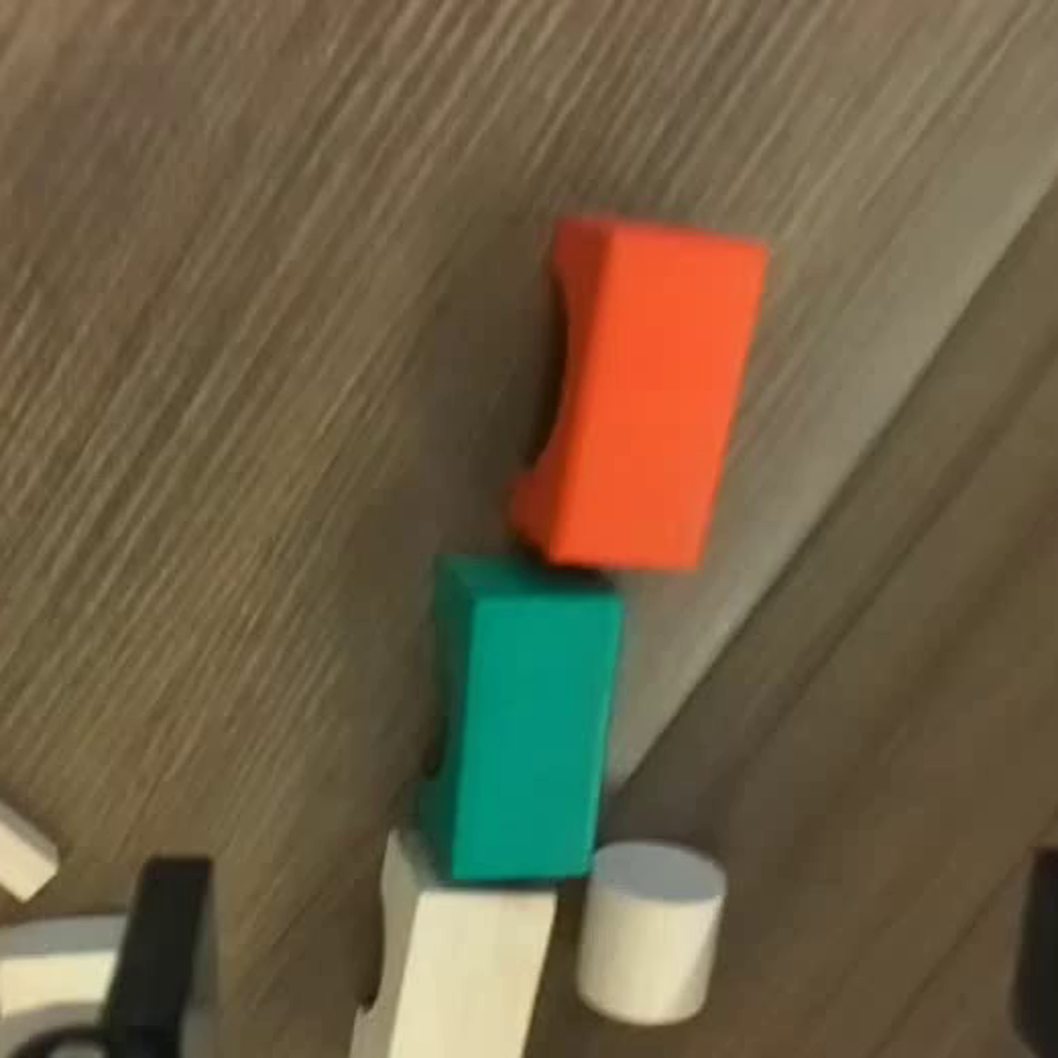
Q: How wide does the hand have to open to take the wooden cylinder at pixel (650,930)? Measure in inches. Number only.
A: 1.2
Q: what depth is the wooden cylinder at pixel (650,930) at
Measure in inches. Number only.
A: 12.6
